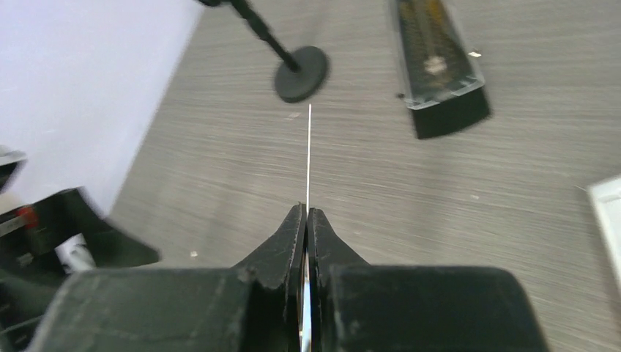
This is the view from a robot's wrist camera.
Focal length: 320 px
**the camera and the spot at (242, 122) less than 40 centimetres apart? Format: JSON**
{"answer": false}

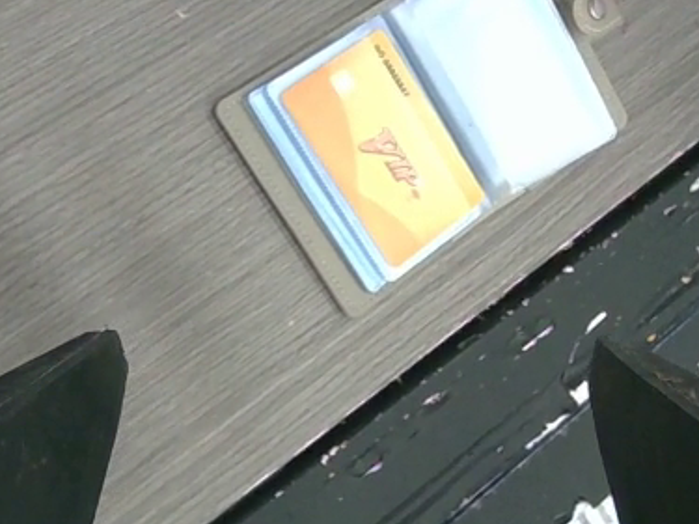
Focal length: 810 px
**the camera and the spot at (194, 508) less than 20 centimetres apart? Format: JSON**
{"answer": false}

